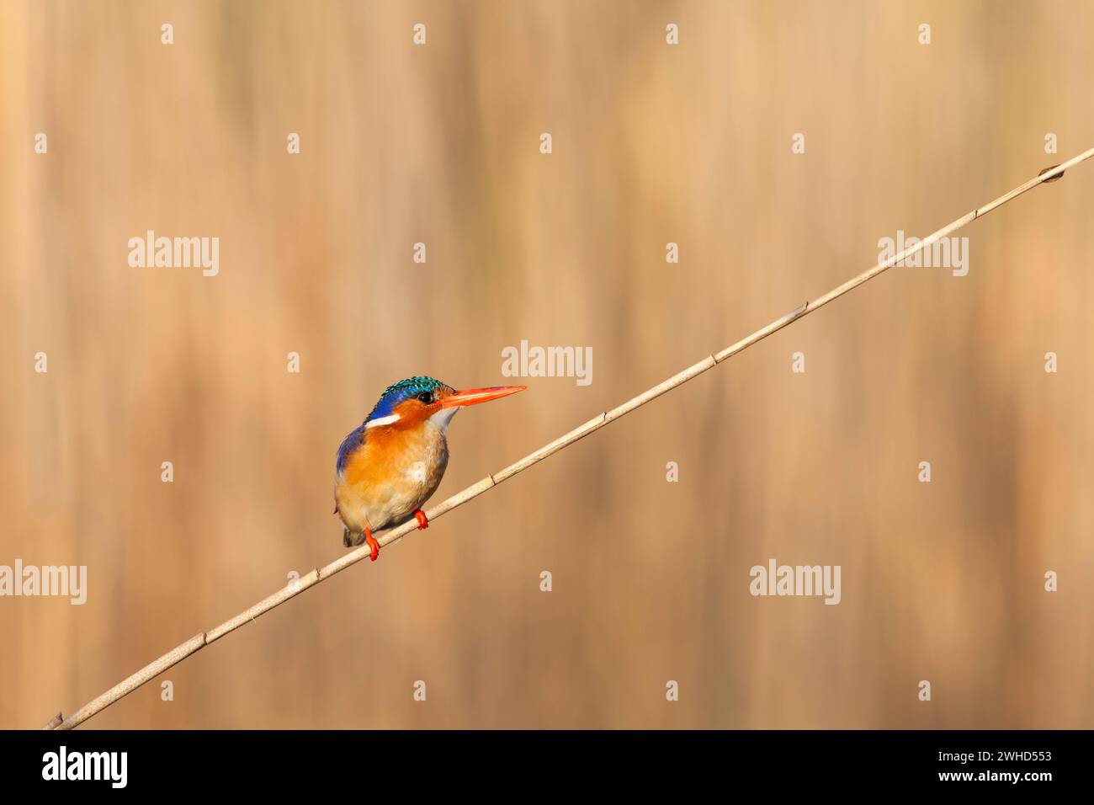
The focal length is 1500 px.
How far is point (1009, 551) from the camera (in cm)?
75.1
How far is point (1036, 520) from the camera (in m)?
0.752
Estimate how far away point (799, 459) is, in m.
0.749
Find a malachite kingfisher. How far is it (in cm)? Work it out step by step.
Position in the image: (398, 455)
Opposite edges: (343, 543), (448, 386)
Size in pixels = √((448 - 343)² + (543 - 386)²) = 189 px
Actual size ≈ 7.5 cm
Depth = focal length × actual size / size in pixels = 1500 × 7.5 / 189 = 59.5 cm
